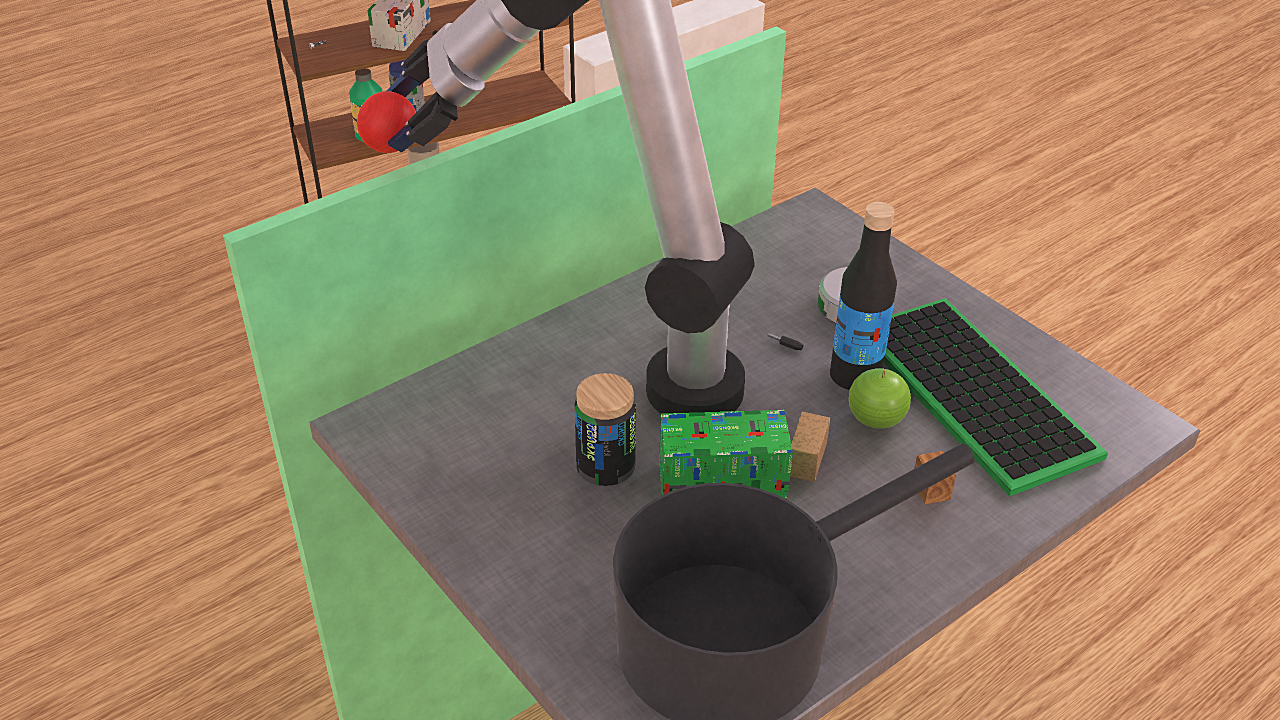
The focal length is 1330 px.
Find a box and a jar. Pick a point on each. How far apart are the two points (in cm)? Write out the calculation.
Box: pixel (725, 450), depth ≈ 135.1 cm
Jar: pixel (605, 429), depth ≈ 135.3 cm
Gap in the image plane ≈ 12.4 cm
Depth gap = 135.3 - 135.1 = 0.2 cm
Distance = √(gap in the image plane² + depth gap²) = √(12.4² + 0.2²) = 12.4 cm
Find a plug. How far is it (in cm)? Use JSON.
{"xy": [788, 342], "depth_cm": 158.4}
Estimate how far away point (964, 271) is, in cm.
325.3
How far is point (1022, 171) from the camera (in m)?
3.598
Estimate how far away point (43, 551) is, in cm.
254.9
